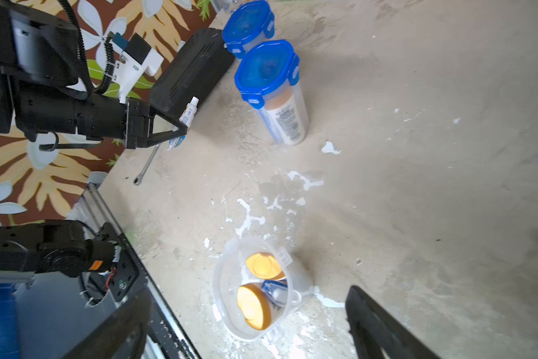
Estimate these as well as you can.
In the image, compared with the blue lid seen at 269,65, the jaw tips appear lower.
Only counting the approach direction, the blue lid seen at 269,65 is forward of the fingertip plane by 24.4 cm.
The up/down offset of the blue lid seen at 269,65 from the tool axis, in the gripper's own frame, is 9.5 cm up.
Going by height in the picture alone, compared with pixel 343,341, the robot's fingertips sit higher.
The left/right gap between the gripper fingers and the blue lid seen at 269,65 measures 2.8 cm to the right.
